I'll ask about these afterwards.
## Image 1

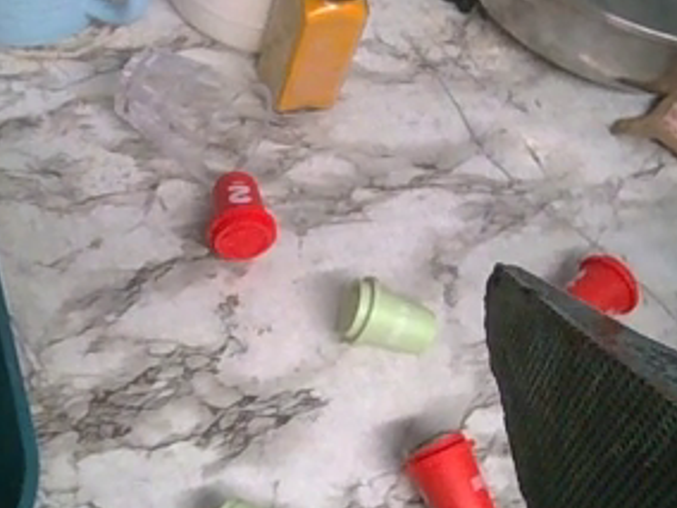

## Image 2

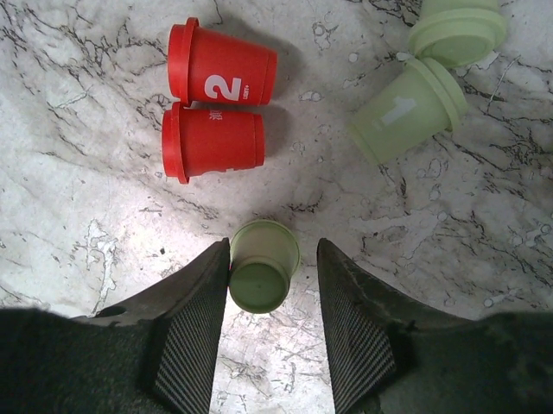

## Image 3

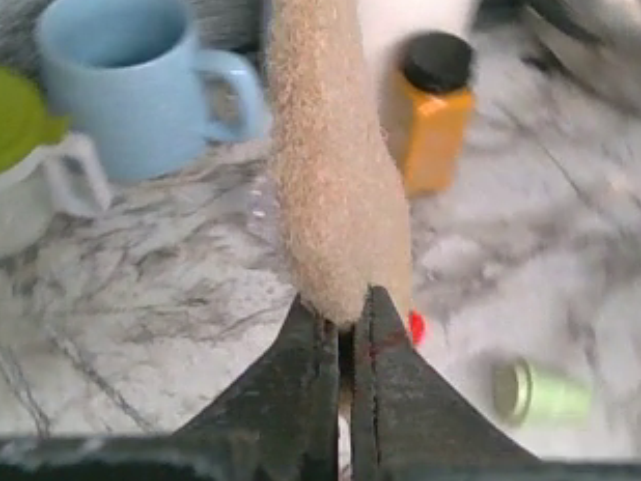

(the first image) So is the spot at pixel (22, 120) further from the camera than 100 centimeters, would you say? No.
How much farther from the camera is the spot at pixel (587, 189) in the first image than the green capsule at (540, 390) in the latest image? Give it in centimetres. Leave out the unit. 18.9
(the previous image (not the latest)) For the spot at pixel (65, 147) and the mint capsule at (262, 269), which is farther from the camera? spot at pixel (65, 147)
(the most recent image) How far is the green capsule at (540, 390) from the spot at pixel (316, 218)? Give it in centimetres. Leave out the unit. 33.2
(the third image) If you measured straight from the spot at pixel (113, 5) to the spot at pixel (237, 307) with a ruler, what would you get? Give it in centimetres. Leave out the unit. 20.3
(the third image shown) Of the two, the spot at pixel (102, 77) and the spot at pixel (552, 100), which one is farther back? spot at pixel (552, 100)
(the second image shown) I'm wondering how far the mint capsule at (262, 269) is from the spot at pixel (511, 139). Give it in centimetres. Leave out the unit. 13.7
